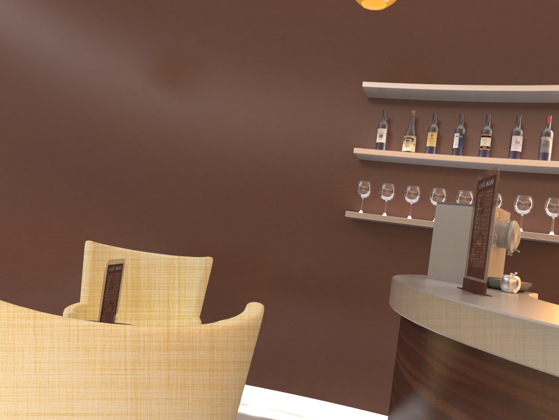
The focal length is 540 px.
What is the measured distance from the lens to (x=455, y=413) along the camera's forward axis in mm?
1384

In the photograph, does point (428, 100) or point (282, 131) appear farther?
point (282, 131)

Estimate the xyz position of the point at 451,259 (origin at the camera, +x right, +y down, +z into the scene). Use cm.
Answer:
(74, 21, 230)

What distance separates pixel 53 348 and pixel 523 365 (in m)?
0.99

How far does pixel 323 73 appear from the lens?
3891mm

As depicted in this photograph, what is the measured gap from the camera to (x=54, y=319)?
1.02 m

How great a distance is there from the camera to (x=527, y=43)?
3463 millimetres

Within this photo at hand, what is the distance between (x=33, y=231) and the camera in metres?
3.97

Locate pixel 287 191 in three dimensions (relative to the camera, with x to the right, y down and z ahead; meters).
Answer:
(0.06, -0.13, 3.88)

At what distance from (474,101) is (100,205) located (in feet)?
9.00

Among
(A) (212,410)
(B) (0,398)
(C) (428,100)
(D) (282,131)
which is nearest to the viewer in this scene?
(B) (0,398)

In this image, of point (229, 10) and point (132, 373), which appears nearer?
point (132, 373)

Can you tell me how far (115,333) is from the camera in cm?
103

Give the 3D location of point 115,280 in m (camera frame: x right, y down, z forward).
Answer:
(-0.66, 0.28, 2.15)

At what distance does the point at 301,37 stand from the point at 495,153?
1.59 meters

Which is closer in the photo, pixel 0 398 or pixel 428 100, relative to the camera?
pixel 0 398

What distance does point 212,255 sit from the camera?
3933 millimetres

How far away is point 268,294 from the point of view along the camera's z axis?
386cm

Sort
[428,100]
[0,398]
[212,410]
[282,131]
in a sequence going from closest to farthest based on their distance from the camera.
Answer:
[0,398] < [212,410] < [428,100] < [282,131]

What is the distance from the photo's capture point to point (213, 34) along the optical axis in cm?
403

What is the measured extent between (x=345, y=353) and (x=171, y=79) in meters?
2.36

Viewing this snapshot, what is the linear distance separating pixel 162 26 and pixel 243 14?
24.4 inches

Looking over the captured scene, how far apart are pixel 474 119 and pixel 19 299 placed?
3.46 m
